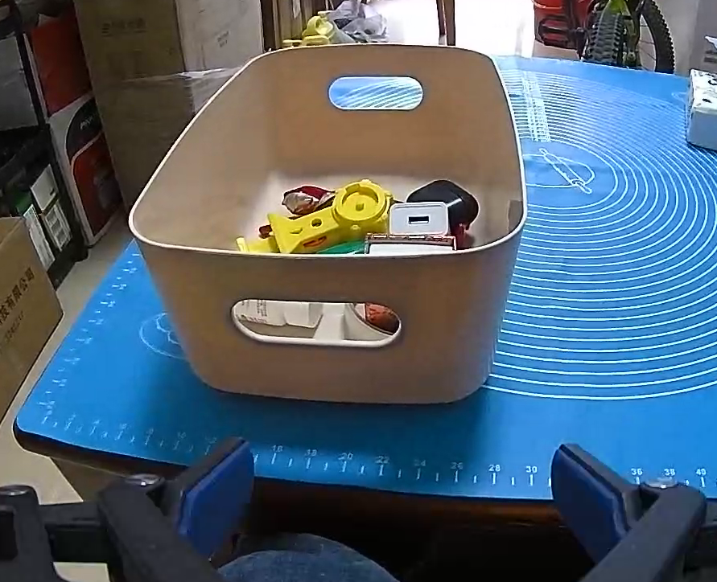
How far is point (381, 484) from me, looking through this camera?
29.8 cm

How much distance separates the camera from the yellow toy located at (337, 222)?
42.4 cm

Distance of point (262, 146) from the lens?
49.6 cm

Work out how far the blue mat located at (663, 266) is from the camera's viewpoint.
41.9 cm

